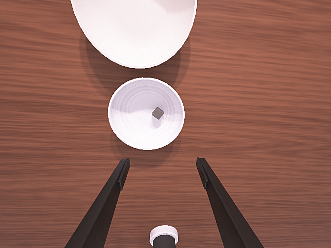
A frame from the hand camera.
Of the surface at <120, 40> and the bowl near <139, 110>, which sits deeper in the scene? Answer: the bowl near <139, 110>
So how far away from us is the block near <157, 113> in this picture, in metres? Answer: around 0.248 m
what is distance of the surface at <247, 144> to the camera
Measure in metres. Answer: around 0.314 m
